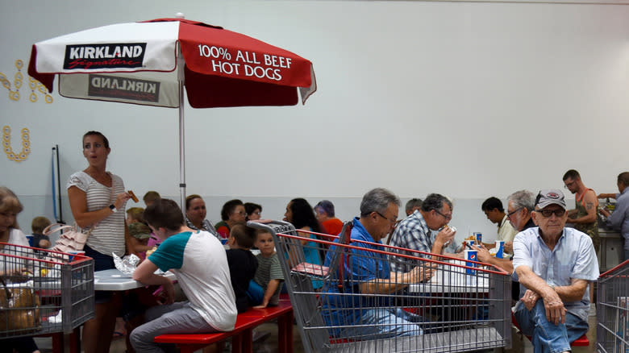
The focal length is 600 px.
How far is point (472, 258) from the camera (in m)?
4.211
